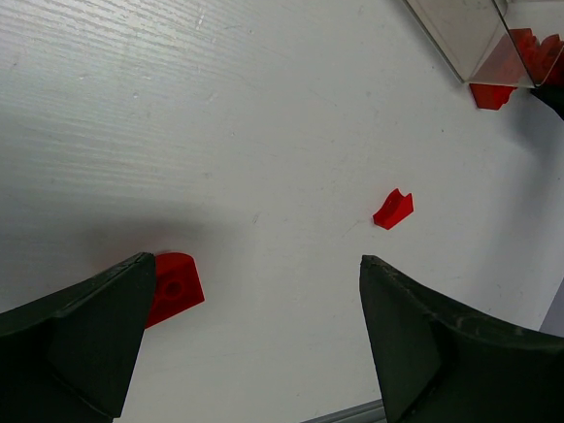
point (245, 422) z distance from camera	32 centimetres
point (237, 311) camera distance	28 centimetres
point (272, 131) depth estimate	24 centimetres
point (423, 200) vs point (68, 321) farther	Point (423, 200)
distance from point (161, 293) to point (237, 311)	8 centimetres
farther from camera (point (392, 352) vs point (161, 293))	Point (161, 293)
